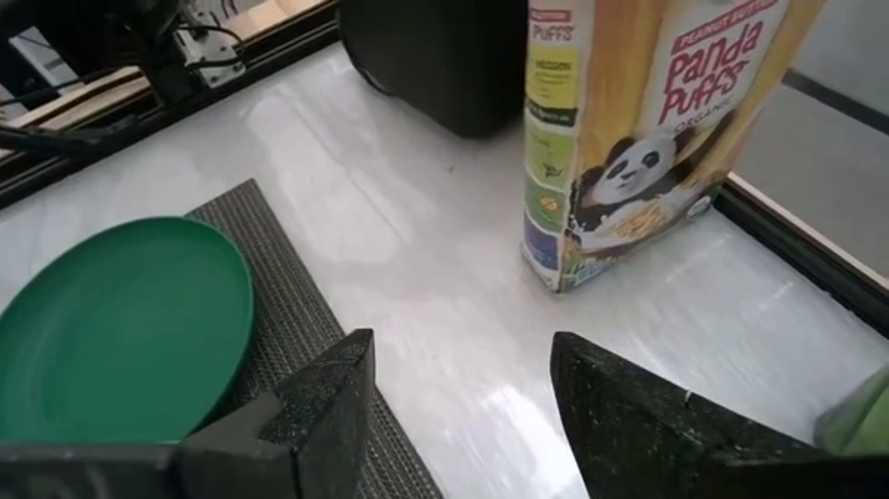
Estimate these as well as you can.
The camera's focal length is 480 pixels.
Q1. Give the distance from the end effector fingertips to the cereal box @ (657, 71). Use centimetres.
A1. 20.8

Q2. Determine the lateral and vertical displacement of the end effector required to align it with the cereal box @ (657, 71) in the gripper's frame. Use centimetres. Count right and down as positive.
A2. [10.8, -6.5]

